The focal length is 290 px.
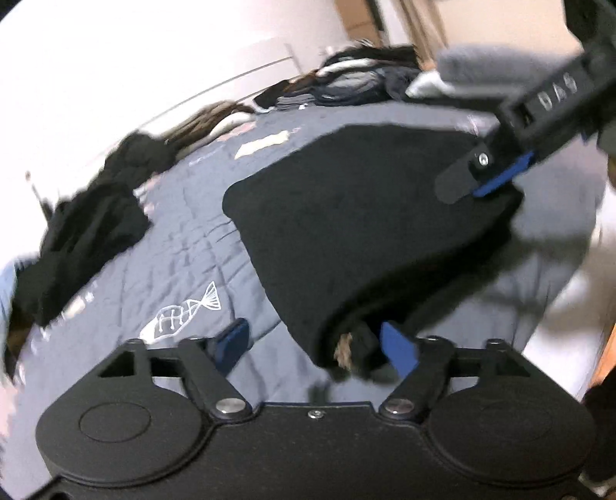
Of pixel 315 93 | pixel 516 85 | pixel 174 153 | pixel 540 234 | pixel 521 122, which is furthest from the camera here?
pixel 174 153

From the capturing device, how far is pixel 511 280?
0.213m

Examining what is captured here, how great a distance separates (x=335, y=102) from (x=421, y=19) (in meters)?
0.990

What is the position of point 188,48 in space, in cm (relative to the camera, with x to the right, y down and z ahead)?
(-85.3, -136.2, 139.4)

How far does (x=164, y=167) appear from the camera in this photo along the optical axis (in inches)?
50.07

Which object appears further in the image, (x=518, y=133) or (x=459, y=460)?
(x=518, y=133)

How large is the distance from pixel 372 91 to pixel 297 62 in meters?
1.329

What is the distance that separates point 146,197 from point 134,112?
0.946m

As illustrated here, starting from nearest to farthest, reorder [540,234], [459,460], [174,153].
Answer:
1. [459,460]
2. [540,234]
3. [174,153]

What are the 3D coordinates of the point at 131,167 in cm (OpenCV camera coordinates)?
(-99.6, -46.9, 125.8)

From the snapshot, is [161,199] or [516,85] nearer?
[516,85]

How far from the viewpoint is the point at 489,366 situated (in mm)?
79

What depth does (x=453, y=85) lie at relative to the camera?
50.8 centimetres

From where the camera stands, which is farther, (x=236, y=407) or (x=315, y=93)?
(x=315, y=93)

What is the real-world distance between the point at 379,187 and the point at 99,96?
2007 millimetres

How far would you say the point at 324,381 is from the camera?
20.1cm

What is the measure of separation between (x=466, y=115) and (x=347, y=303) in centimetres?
57.1

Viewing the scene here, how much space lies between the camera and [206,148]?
1298mm

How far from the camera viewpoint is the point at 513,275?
21.6cm

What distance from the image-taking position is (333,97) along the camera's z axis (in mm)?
1029

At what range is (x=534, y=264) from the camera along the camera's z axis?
21.7 cm

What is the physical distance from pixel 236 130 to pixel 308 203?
130.2 centimetres

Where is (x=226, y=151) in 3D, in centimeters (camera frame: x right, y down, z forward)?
(-35.0, -39.5, 101.8)
